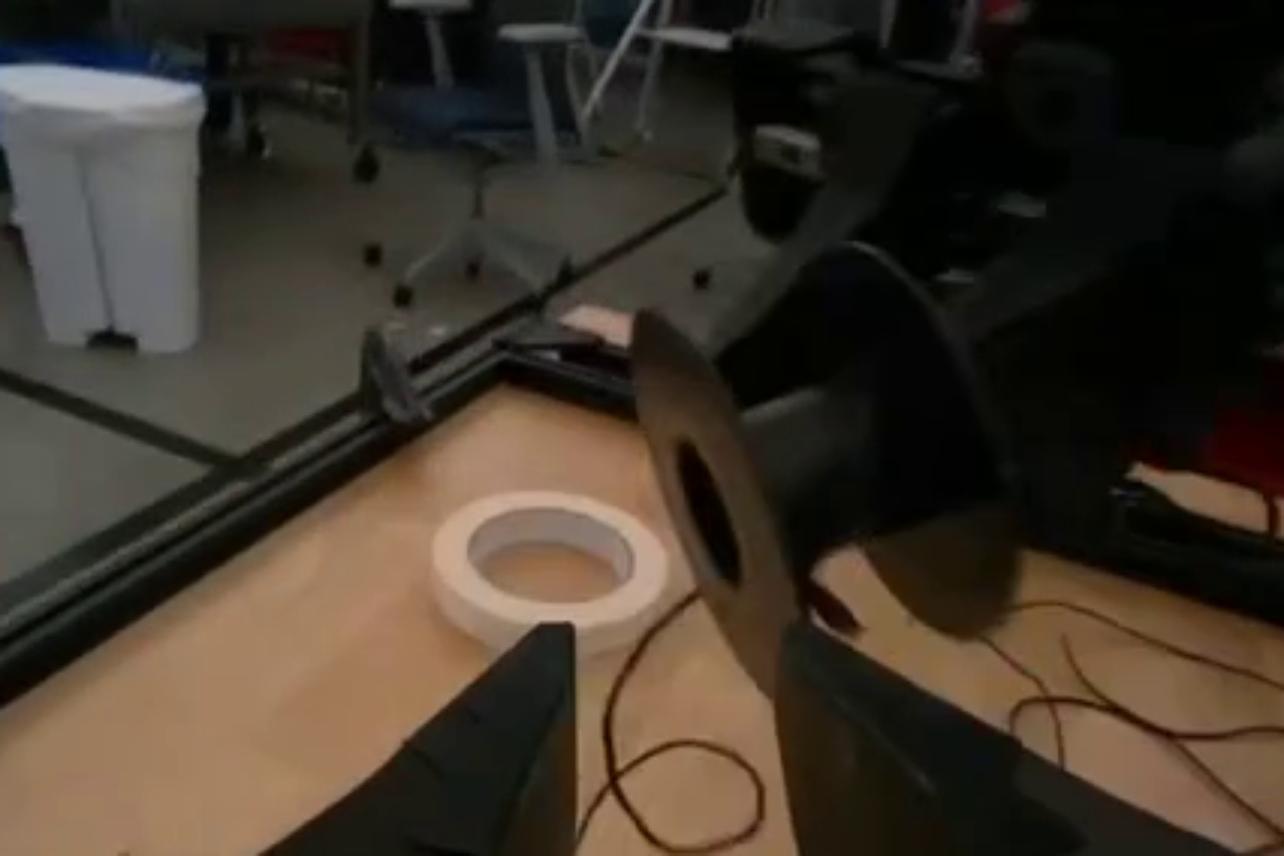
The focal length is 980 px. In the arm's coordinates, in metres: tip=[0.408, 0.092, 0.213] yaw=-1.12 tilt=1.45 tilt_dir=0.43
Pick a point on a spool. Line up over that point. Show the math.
Spool: at (833, 468)
Spot straight below the gripper: below the image
Gap right in the image ≈ 0.024 m
Gap up in the image ≈ 0.040 m
Image right, in the arm's axes = (cos(yaw), sin(yaw)) = (cos(-1.12), sin(-1.12)) = (0.436, -0.900)
Image up, in the arm's axes = (-sin(yaw), cos(yaw)) = (0.900, 0.436)
Move = gap right × image right + gap up × image up = 0.024 × (0.436, -0.900) + 0.040 × (0.900, 0.436) = (0.046, -0.004) m
Target = tip + move = (0.408, 0.092) + (0.046, -0.004) = (0.454, 0.088) m
Length of the move = √(0.046² + (-0.004)²) = 0.046 m
Already lined up (within 0.02 m)? 0.046 ≥ 0.02, so no
